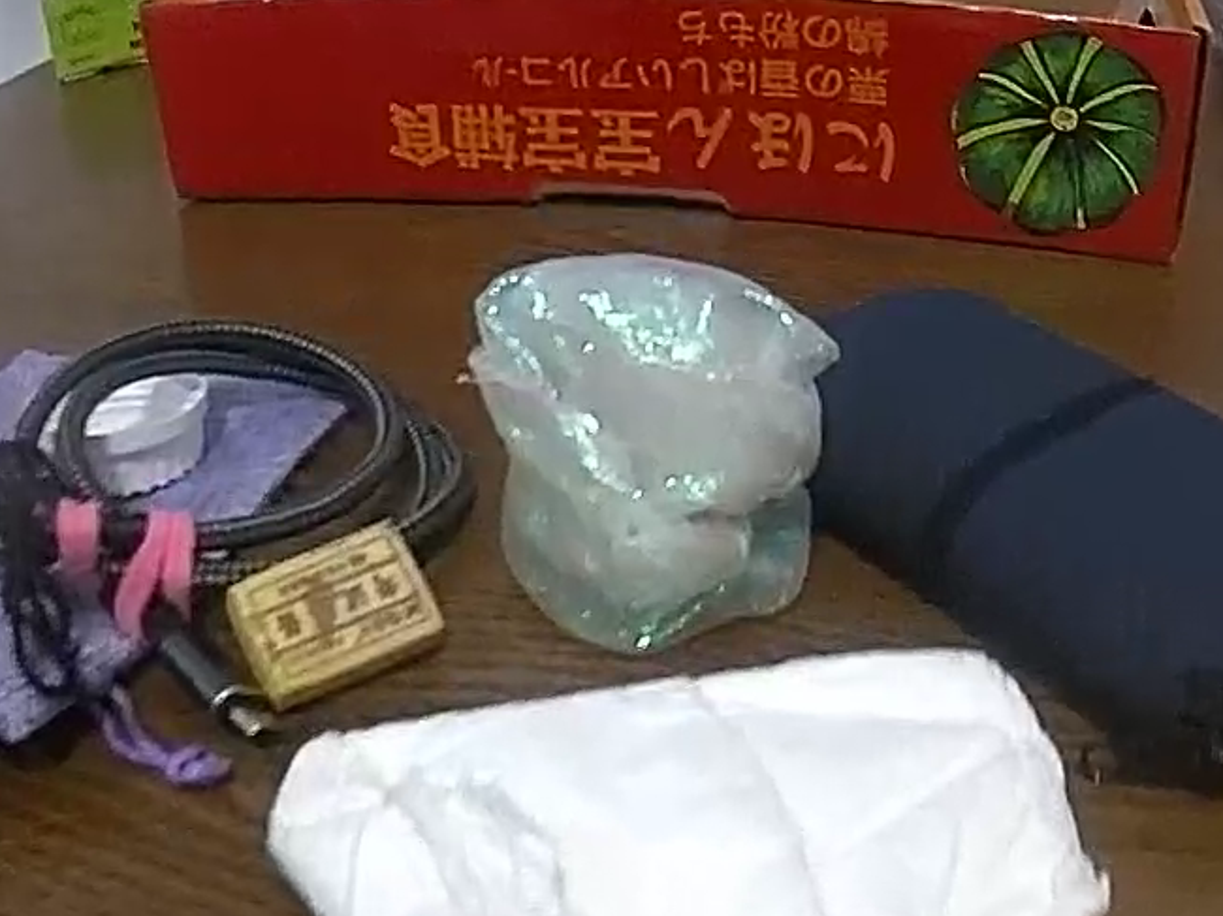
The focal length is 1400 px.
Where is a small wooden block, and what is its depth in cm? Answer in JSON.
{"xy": [339, 612], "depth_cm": 22.9}
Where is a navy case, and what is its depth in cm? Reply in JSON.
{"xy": [1154, 561], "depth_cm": 21.1}
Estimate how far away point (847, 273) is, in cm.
36.3
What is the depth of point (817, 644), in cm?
23.7
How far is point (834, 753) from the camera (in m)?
0.199
